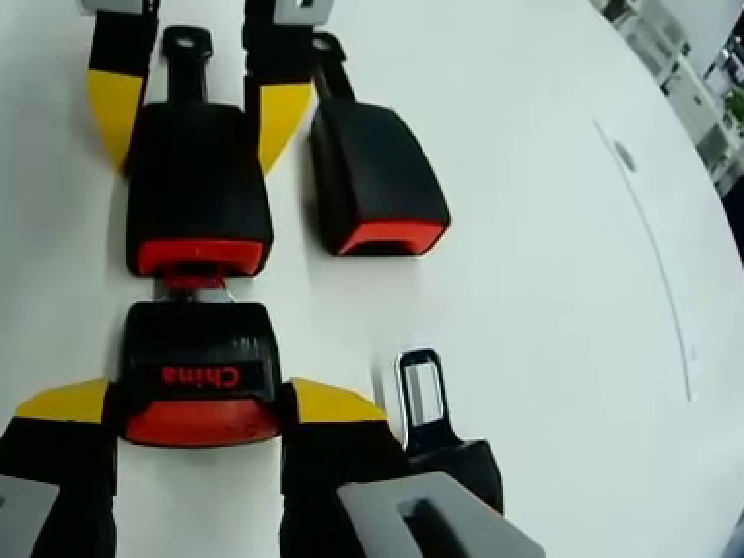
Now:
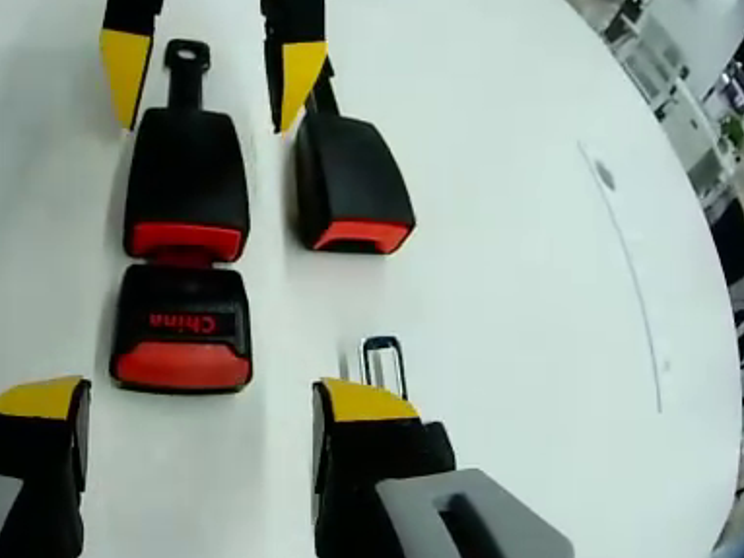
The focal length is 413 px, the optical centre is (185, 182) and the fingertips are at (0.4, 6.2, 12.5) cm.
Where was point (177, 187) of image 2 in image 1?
[186, 197]
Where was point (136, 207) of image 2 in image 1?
[140, 222]
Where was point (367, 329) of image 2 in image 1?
[402, 343]
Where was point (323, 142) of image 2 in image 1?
[342, 132]
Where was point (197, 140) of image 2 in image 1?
[203, 139]
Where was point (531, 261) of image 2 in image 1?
[562, 253]
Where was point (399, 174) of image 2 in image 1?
[427, 164]
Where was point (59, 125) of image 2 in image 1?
[51, 139]
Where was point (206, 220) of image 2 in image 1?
[222, 233]
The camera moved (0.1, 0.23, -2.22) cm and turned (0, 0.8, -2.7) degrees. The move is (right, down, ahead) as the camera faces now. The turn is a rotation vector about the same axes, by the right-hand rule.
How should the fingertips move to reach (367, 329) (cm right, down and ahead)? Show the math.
Same point in image 1: (402, 343)
Lens distortion: too large to triangulate
Depth by eye ≈ 17.2 cm
Right of the camera ≈ 8.5 cm
Down from the camera ≈ 6.9 cm
From the fingertips = (right, down, depth) − fingertips = (8.5, 6.9, 17.2) − (0.4, 6.2, 12.5) = (8.1, 0.7, 4.7) cm
Between the fingers? no
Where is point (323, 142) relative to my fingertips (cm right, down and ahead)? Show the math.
Same point in image 1: (342, 132)
Lens distortion: too large to triangulate
Depth by eye ≈ 19.4 cm
Right of the camera ≈ 6.8 cm
Down from the camera ≈ -2.0 cm
From the fingertips = (right, down, depth) − fingertips = (6.8, -2.0, 19.4) − (0.4, 6.2, 12.5) = (6.4, -8.2, 6.9) cm
Between the fingers? no
